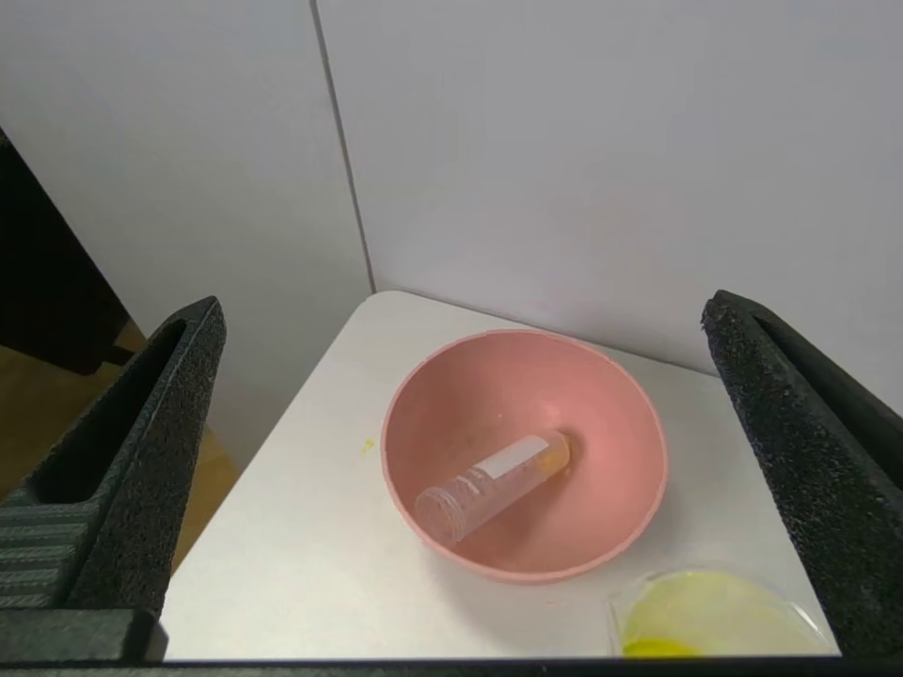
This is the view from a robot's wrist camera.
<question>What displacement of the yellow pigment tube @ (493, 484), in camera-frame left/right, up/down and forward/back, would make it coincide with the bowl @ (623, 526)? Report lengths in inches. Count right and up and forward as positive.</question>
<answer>[2.4, -0.5, -1.3]</answer>
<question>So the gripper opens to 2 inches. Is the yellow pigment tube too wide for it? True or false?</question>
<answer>False</answer>
